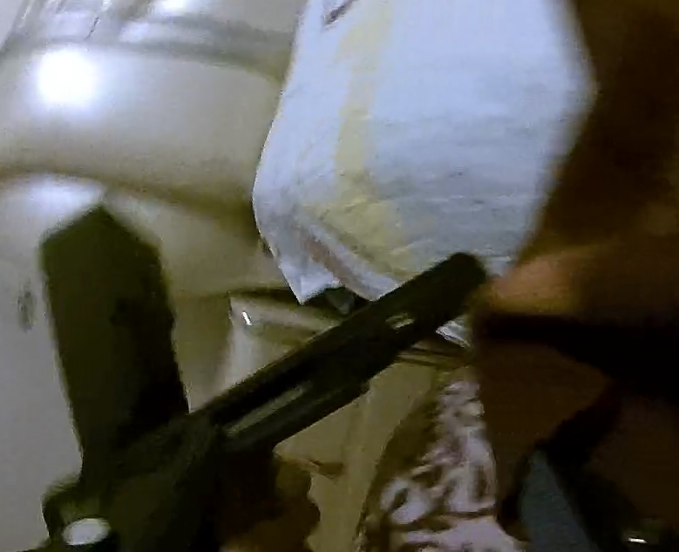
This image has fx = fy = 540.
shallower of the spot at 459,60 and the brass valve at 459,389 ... can't see any brass valve
distance between the spot at 218,157 and the spot at 48,120 (cm) ... 30.1
padded cream headboard in frame ... true
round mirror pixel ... no round mirror in view
